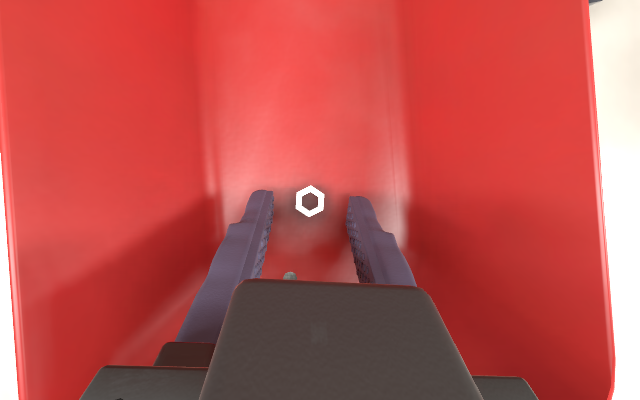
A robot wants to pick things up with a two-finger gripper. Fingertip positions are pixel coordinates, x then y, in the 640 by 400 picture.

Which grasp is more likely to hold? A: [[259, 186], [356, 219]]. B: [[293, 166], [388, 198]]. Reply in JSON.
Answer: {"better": "A", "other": "misses"}

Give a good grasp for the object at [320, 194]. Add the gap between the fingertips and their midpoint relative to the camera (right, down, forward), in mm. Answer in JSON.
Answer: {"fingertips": [[282, 203], [334, 199]], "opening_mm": 31, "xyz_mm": [-7, 1, 184]}

